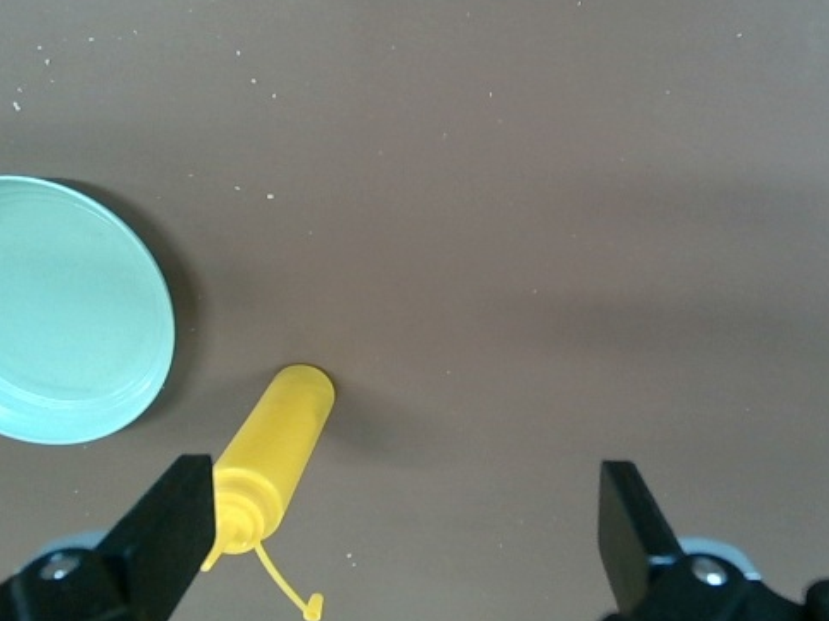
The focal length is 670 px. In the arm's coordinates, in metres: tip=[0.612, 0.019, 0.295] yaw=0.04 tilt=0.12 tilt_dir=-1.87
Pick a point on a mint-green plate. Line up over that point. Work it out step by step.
Mint-green plate: pixel (38, 317)
Spot straight below the gripper: (453, 224)
Offset right in the image ≈ -0.302 m
Offset up in the image ≈ -0.068 m
Image right, in the arm's axes = (cos(yaw), sin(yaw)) = (cos(0.04), sin(0.04)) = (0.999, 0.040)
Image up, in the arm's axes = (-sin(yaw), cos(yaw)) = (-0.040, 0.999)
Move = offset right · image right + offset up · image up = -0.302 · (0.999, 0.040) + (-0.068) · (-0.040, 0.999) = (-0.299, -0.080) m
Target = tip + move = (0.612, 0.019) + (-0.299, -0.080) = (0.313, -0.061) m
Distance to move = √((-0.299)² + (-0.080)²) = 0.310 m
Lined up before the move (within 0.02 m)? 0.310 ≥ 0.02, so no
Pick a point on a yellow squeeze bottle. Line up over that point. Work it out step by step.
Yellow squeeze bottle: pixel (259, 469)
Spot straight below the gripper: (453, 224)
Offset right in the image ≈ -0.105 m
Offset up in the image ≈ -0.113 m
Image right, in the arm's axes = (cos(yaw), sin(yaw)) = (cos(0.04), sin(0.04)) = (0.999, 0.040)
Image up, in the arm's axes = (-sin(yaw), cos(yaw)) = (-0.040, 0.999)
Move = offset right · image right + offset up · image up = -0.105 · (0.999, 0.040) + (-0.113) · (-0.040, 0.999) = (-0.100, -0.117) m
Target = tip + move = (0.612, 0.019) + (-0.100, -0.117) = (0.512, -0.098) m
Distance to move = √((-0.100)² + (-0.117)²) = 0.154 m
Lined up before the move (within 0.02 m)? 0.154 ≥ 0.02, so no
